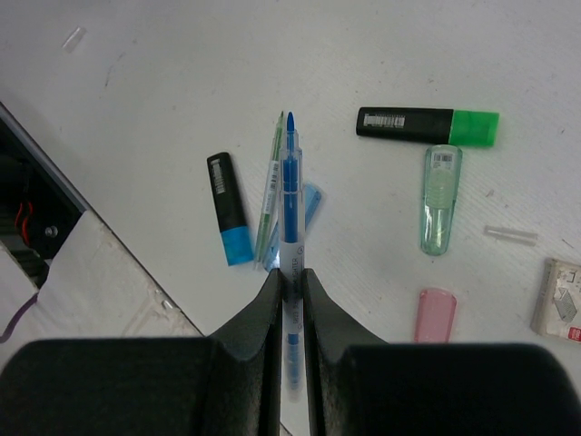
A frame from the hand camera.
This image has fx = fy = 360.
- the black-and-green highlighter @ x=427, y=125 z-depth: 11 inches
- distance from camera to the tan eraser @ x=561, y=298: 10 inches
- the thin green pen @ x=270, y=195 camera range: 13 inches
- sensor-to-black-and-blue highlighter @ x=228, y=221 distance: 13 inches
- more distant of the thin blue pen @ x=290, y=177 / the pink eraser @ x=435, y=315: the pink eraser
